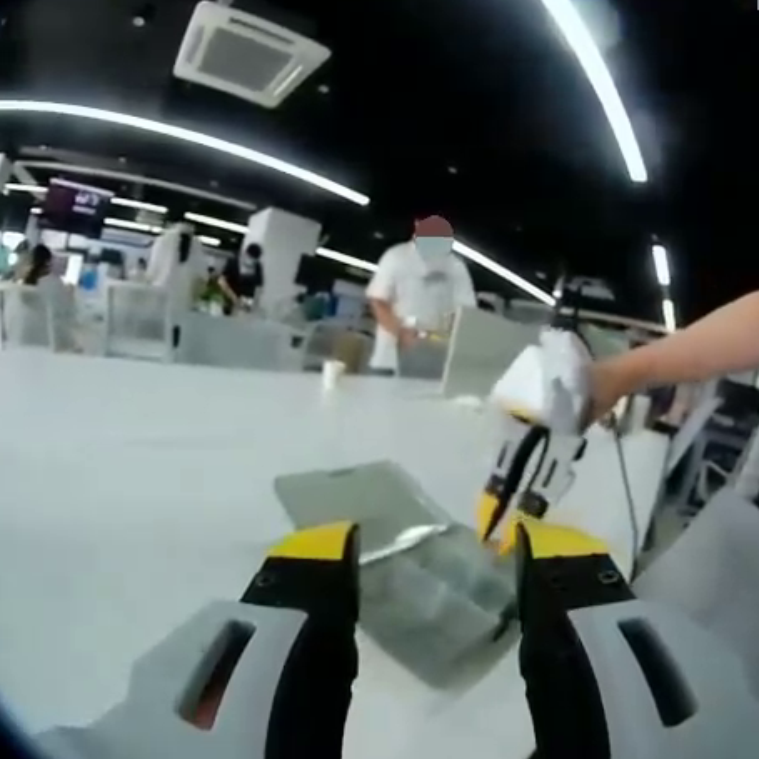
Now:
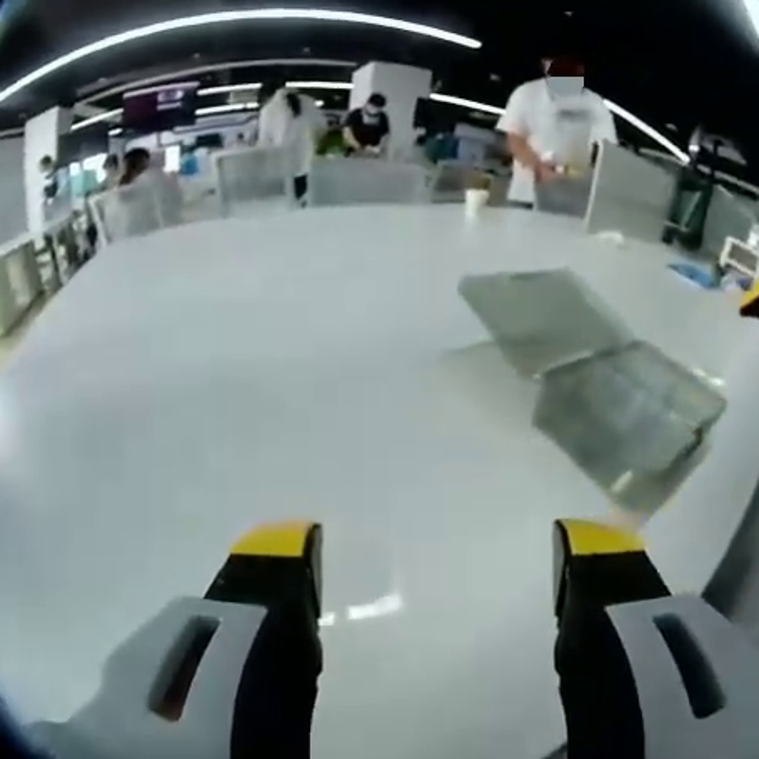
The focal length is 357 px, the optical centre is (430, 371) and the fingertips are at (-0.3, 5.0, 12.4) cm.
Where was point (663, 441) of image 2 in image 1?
[468, 627]
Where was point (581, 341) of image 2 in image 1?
[392, 533]
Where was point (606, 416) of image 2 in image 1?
[411, 608]
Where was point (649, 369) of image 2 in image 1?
[459, 556]
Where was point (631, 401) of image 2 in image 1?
[435, 592]
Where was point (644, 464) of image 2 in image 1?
[453, 650]
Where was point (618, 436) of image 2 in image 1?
[425, 625]
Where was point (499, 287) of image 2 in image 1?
[314, 485]
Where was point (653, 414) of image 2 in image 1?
[456, 603]
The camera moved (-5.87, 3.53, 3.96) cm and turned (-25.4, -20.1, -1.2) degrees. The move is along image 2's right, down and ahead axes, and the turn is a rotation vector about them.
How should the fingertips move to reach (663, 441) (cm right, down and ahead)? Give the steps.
Match in image 1: (468, 627)
Lens distortion: too large to triangulate
Estimated depth: about 21.4 cm
Right of the camera: about 16.8 cm
Down from the camera: about 5.1 cm
From the fingertips = (right, down, depth) - fingertips = (16.8, 5.1, 21.4) - (-0.3, 5.0, 12.4) = (17.1, 0.1, 9.0) cm
Between the fingers? no
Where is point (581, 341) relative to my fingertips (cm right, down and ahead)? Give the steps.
Match in image 1: (392, 533)
Lens distortion: too large to triangulate
Estimated depth: about 31.4 cm
Right of the camera: about 14.2 cm
Down from the camera: about -2.8 cm
From the fingertips = (right, down, depth) - fingertips = (14.2, -2.8, 31.4) - (-0.3, 5.0, 12.4) = (14.5, -7.8, 19.0) cm
Between the fingers? no
